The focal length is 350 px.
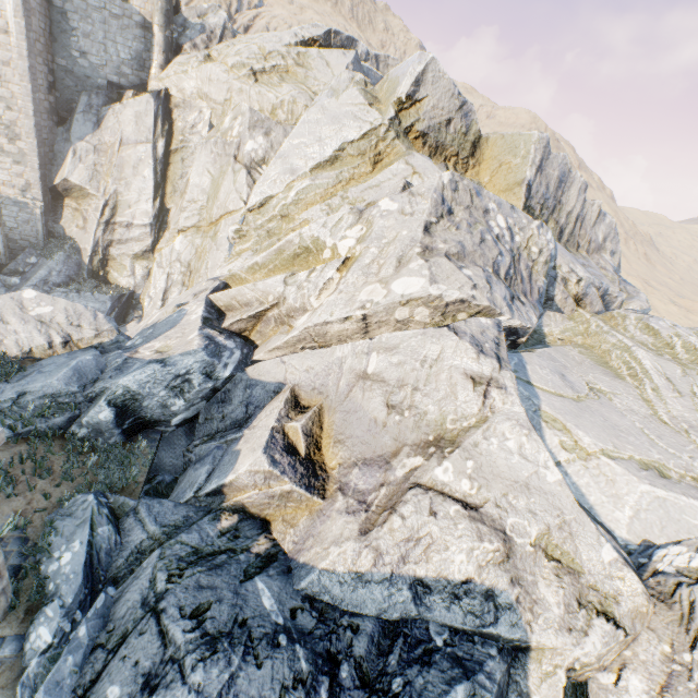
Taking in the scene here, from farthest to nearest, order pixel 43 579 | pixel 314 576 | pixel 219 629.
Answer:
1. pixel 43 579
2. pixel 314 576
3. pixel 219 629

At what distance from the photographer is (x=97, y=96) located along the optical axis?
23828 millimetres

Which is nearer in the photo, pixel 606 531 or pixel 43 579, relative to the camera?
pixel 606 531

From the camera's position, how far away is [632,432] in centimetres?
752

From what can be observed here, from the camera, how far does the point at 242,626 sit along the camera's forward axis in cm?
410

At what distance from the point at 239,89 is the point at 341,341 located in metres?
21.1

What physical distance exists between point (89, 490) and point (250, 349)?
5.00 meters

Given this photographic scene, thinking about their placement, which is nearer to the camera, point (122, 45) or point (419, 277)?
point (419, 277)

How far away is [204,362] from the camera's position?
325 inches

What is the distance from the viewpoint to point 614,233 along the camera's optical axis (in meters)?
23.6

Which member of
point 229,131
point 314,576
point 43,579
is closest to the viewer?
point 314,576

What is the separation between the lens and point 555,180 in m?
17.4

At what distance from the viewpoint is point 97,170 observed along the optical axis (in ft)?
76.6

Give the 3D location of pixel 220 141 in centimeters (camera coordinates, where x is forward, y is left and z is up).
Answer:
(1945, 714, 1158)

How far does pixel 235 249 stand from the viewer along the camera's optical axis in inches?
660

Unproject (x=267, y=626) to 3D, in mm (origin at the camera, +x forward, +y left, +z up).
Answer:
(4117, 959, -3274)

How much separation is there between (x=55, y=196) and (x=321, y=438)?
29.4 meters

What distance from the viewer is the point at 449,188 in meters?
10.1

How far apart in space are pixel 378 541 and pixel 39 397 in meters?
8.20

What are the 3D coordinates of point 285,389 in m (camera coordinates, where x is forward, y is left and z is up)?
(7.91, 1.45, -0.93)

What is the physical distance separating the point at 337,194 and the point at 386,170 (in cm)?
231

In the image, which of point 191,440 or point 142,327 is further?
point 142,327

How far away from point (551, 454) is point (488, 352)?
2.79 meters
